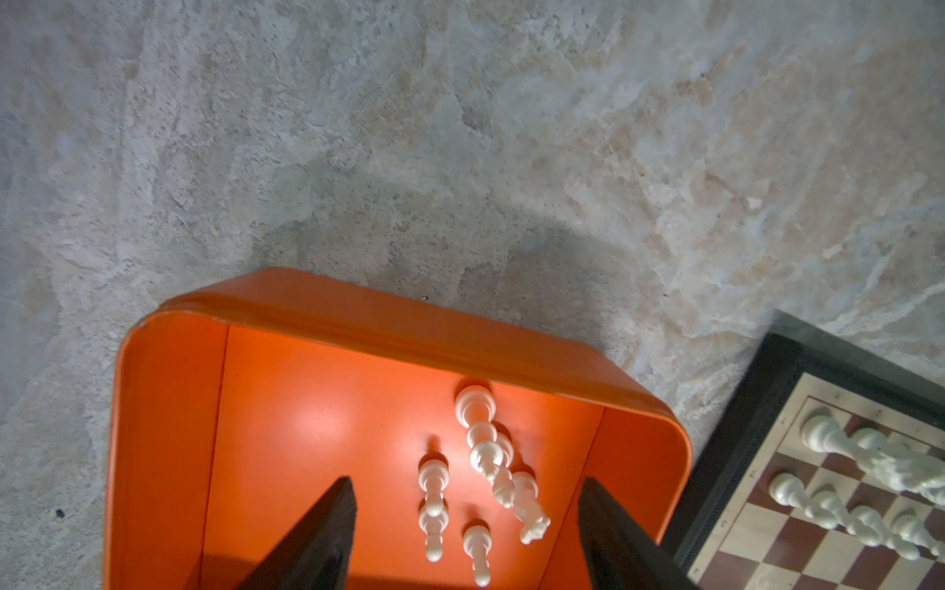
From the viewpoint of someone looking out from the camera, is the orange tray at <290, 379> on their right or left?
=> Left.
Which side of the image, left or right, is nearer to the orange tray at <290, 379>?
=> Left.
